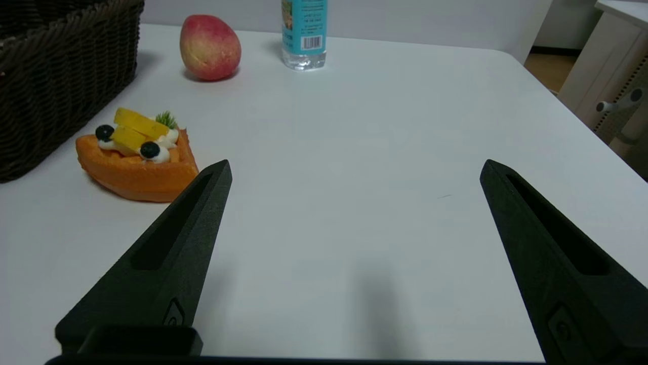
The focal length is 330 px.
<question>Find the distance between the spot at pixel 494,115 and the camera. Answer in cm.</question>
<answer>42.0cm</answer>
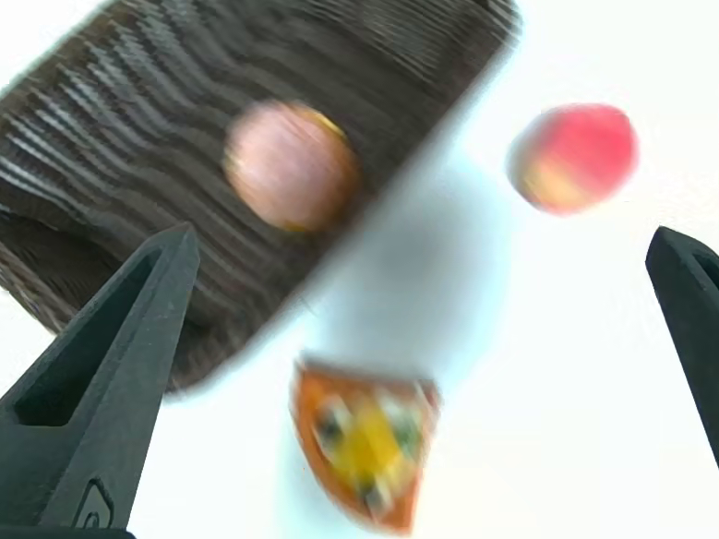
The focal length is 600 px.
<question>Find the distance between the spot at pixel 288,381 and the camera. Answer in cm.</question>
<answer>38.9cm</answer>
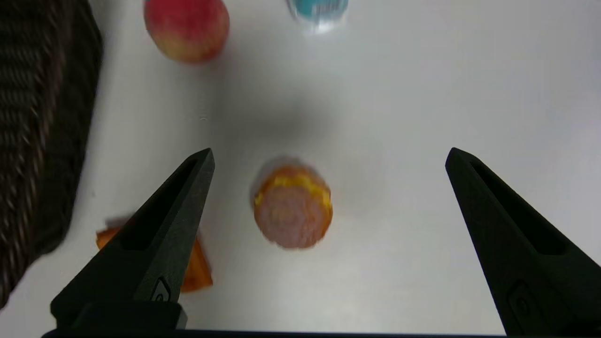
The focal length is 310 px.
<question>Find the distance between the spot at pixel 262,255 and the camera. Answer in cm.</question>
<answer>31.8cm</answer>
